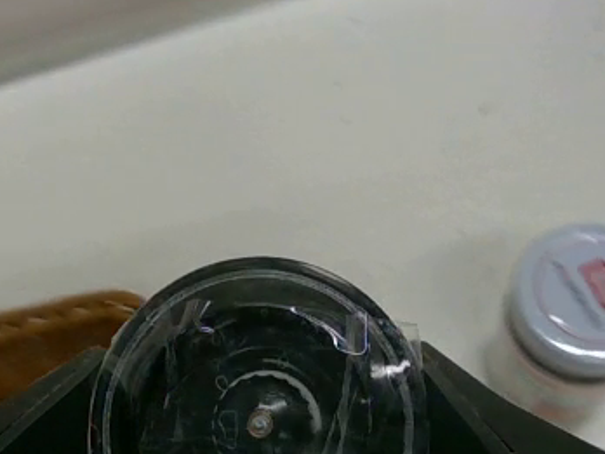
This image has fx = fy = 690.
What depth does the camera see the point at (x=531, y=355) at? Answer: 0.281 m from the camera.
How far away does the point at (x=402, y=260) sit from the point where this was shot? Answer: About 0.394 m from the camera.
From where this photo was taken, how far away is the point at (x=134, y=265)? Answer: Its depth is about 0.415 m.
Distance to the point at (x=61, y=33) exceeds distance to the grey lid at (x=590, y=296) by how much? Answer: It's 0.245 m deeper.
